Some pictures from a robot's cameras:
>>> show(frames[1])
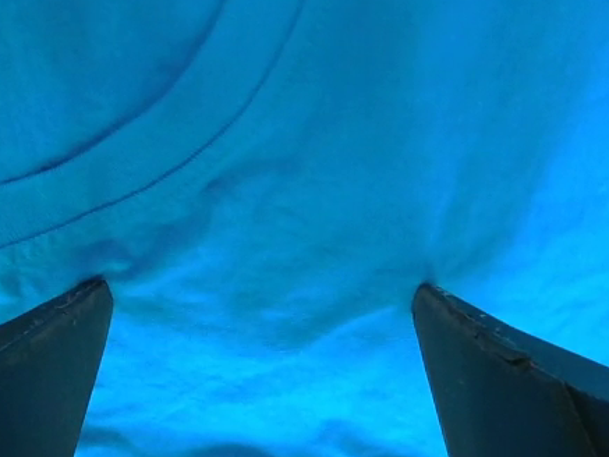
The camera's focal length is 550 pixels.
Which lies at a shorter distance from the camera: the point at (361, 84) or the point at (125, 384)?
the point at (361, 84)
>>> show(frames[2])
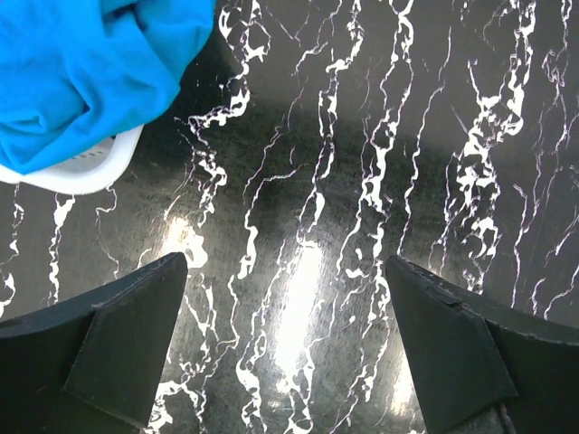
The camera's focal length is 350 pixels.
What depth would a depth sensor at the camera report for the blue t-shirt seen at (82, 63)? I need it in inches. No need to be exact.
~8 inches
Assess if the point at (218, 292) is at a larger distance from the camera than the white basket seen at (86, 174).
yes
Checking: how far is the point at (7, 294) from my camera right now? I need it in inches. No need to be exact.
~13 inches
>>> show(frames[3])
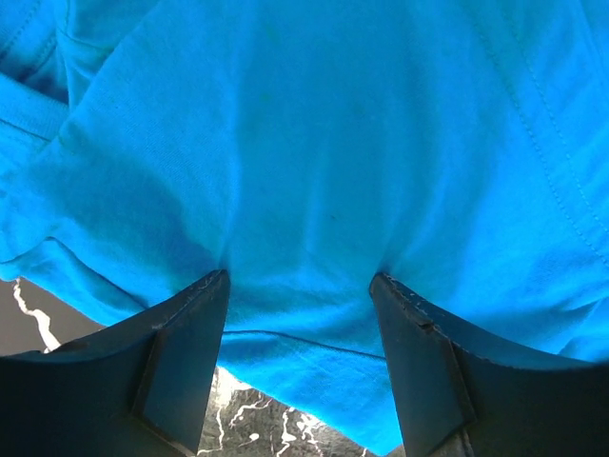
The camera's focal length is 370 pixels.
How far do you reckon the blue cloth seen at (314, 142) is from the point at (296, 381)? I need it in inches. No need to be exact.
~4 inches
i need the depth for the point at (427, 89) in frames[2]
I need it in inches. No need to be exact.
~14 inches
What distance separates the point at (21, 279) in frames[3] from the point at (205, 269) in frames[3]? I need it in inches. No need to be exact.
~4 inches
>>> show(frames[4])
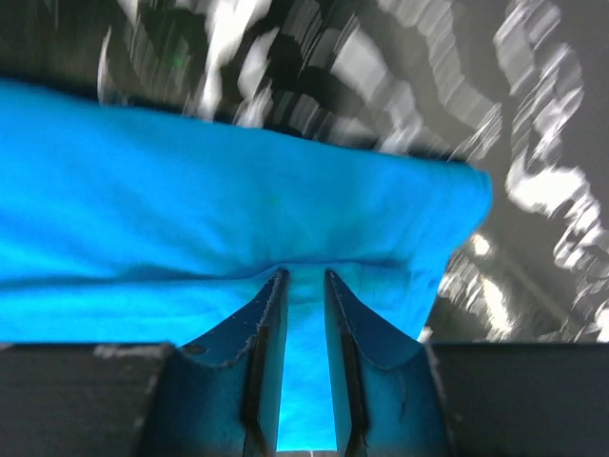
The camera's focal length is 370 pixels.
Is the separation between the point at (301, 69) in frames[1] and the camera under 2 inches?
no
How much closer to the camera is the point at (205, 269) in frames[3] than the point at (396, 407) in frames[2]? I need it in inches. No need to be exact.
9 inches
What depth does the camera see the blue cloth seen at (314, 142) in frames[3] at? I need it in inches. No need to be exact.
~5 inches
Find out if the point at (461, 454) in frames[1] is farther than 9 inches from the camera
no
